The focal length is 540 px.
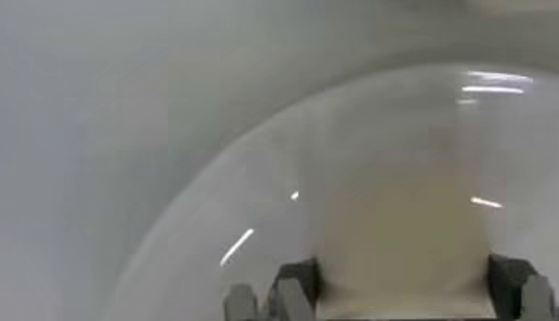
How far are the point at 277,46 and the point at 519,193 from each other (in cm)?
12.5

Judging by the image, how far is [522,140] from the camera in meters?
0.216

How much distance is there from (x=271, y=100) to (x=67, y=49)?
89 mm

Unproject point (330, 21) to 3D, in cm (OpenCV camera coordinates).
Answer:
(2.3, -6.2, 23.8)

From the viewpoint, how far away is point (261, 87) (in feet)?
0.794

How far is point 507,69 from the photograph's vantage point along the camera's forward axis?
20.8 cm

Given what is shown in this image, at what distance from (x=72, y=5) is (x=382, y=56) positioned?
0.444 feet

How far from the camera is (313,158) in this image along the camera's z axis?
0.223 metres

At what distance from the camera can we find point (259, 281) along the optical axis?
0.241m

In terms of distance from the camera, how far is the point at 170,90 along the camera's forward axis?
9.69 inches

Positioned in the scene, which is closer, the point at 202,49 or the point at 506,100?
the point at 506,100

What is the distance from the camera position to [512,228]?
0.744 feet

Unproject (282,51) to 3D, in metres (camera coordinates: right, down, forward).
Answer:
(0.002, -0.048, 0.241)

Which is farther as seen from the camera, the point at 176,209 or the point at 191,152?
the point at 191,152

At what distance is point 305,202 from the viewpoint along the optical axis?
232mm

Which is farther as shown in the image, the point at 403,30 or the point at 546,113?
the point at 403,30

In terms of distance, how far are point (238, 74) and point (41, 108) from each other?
0.085m

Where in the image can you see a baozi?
(401, 237)
